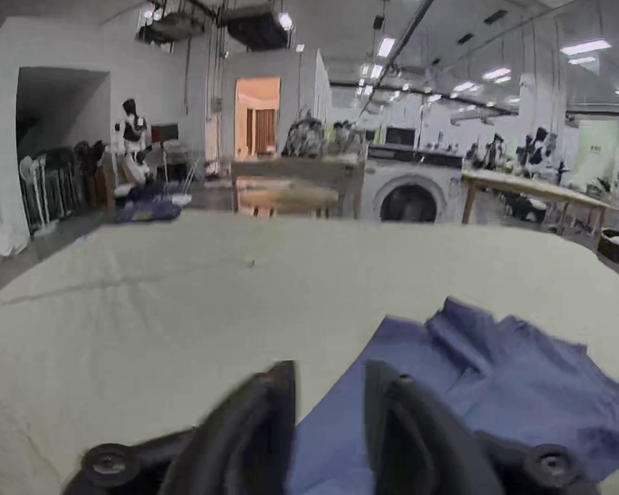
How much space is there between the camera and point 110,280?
1.610ft

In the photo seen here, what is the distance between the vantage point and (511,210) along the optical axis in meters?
3.44

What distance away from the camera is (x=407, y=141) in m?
7.36

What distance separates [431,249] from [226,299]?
58.5 centimetres

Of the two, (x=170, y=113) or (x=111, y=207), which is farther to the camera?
(x=170, y=113)

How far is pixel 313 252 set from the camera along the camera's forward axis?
696 millimetres

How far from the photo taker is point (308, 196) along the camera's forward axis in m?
1.88

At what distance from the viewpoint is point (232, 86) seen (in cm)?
556.7

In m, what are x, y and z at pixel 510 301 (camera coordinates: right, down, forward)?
(0.447, 0.122, 0.468)

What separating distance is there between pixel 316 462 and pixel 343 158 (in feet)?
5.15

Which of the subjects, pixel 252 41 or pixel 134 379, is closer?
pixel 134 379

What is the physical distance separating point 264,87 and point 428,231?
6.45 meters

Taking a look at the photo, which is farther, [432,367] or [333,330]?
[333,330]

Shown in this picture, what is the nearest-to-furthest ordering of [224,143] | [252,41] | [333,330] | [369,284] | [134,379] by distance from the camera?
[134,379]
[333,330]
[369,284]
[252,41]
[224,143]

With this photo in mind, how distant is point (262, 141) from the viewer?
6.31 m

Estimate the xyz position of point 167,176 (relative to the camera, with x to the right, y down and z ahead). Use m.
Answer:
(-2.912, -1.427, 4.767)

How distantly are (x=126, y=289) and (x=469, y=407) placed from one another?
64.2 centimetres

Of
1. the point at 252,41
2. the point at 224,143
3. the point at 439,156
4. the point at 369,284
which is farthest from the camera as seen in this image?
the point at 224,143

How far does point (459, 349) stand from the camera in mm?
342

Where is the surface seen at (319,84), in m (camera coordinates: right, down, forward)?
(0.196, -4.164, 5.914)

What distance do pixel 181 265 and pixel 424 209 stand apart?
135.6cm

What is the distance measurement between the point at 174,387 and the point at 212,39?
22.542ft

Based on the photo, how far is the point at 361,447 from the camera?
9.14 inches
